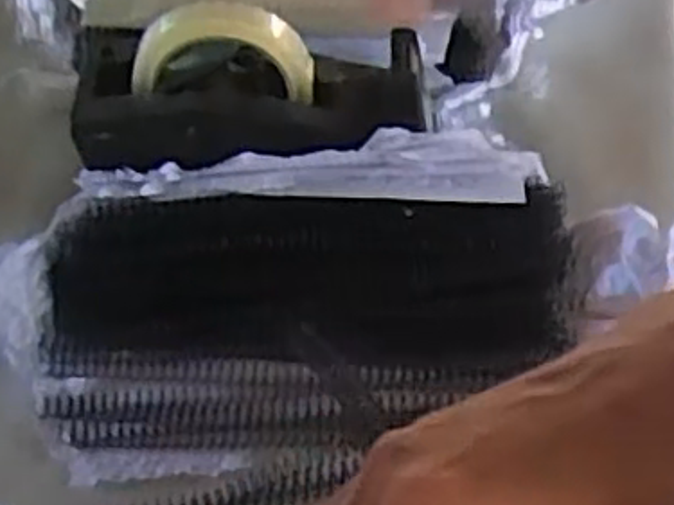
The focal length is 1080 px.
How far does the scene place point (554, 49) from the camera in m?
0.71

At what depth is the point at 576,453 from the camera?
26.4 centimetres

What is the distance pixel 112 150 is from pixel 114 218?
0.04 metres

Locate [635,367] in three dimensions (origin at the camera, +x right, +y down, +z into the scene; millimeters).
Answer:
(78, 30, 275)

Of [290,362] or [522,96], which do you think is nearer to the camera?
[290,362]

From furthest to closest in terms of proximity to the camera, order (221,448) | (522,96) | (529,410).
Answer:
(522,96) > (221,448) > (529,410)

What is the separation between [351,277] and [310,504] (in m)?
0.13

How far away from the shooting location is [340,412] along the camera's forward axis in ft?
1.81

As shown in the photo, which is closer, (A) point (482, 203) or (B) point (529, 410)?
(B) point (529, 410)

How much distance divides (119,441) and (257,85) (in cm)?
20.5

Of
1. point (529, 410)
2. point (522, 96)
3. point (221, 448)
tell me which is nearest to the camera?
point (529, 410)

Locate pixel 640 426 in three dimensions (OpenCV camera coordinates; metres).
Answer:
(0.077, 0.044, 0.268)

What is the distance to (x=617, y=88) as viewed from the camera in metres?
0.71

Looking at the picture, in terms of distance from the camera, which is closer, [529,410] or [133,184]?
[529,410]

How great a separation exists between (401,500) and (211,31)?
0.39 m

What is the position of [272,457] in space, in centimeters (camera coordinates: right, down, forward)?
(-3.2, 10.3, 54.0)

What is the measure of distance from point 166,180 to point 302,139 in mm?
78

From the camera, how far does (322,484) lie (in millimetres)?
524

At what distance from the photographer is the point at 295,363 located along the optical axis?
57.2 cm

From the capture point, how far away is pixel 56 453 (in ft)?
1.85

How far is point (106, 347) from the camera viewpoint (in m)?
0.59

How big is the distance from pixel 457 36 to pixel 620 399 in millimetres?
481

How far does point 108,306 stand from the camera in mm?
586
